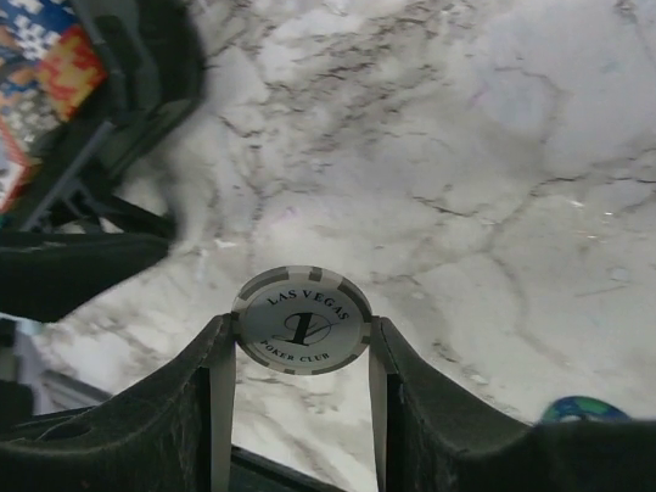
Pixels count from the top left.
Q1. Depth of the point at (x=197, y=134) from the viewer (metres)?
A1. 0.287 metres.

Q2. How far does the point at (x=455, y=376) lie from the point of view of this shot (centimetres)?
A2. 24.0 centimetres.

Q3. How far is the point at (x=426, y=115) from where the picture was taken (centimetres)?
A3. 19.7 centimetres.

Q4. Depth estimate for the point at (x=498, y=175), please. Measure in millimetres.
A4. 189 millimetres.

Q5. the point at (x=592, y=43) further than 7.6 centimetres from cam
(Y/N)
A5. Y.

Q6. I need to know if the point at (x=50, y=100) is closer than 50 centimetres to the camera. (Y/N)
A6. Y.

